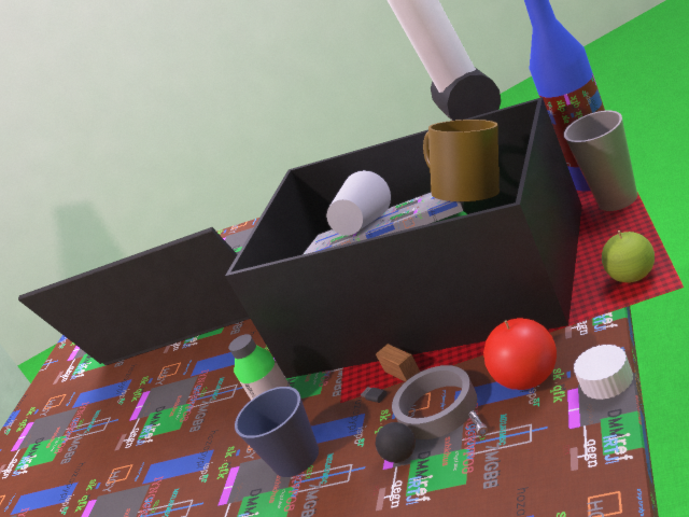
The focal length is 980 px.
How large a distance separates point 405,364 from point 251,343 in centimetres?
18.7

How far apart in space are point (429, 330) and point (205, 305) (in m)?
0.396

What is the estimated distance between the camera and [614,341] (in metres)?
1.064

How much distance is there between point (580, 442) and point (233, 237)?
915 mm

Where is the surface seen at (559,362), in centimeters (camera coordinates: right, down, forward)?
(23.6, 11.4, 107.5)

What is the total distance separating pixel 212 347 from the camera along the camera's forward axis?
1.442 meters

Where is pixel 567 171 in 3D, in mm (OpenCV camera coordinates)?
(295, -114, 1289)

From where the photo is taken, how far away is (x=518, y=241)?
1.073m

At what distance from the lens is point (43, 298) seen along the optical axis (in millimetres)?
1398

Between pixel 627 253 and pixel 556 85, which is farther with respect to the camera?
pixel 556 85

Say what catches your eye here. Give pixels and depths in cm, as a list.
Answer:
- cup (359, 203): 119.7 cm
- block (397, 362): 115.1 cm
- bottle (255, 366): 118.3 cm

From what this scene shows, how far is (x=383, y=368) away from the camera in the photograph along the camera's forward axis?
1197 millimetres

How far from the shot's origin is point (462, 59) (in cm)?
142.2

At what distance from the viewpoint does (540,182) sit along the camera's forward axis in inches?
45.16

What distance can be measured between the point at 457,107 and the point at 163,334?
55.0 centimetres

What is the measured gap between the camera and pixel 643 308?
2604mm

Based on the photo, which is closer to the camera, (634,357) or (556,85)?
(634,357)

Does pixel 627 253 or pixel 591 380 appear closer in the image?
pixel 591 380
